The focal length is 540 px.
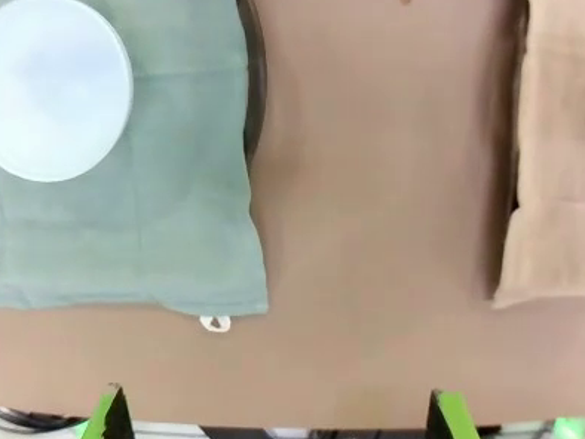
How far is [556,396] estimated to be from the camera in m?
0.445

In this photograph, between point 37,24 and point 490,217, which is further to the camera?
point 490,217

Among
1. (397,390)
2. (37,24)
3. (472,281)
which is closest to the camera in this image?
(37,24)

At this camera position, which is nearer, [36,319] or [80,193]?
[80,193]

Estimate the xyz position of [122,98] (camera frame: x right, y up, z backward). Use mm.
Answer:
(-96, 70, -293)

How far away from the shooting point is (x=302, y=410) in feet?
1.459

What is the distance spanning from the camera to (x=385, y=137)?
361 mm

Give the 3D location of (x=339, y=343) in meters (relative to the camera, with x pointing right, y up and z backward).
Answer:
(0.038, -0.098, -0.419)

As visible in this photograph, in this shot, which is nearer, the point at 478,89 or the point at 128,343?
the point at 478,89

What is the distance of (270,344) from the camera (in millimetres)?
420

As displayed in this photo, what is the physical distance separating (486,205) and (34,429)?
22.61 inches

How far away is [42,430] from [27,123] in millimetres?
458

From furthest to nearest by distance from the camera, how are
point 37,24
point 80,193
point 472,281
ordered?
point 472,281, point 80,193, point 37,24

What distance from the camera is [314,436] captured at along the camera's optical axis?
63.3 centimetres

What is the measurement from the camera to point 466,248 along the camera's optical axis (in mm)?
390

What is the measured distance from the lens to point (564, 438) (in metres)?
0.643

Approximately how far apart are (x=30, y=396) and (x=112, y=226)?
21.2cm

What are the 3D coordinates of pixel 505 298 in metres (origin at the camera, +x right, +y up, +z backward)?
(0.162, -0.058, -0.383)

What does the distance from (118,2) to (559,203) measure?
1.109 ft

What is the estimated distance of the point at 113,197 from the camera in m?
0.365

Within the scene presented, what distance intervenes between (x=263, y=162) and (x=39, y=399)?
1.017 ft

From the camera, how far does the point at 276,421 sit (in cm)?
45.0

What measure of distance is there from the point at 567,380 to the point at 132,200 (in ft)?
1.336
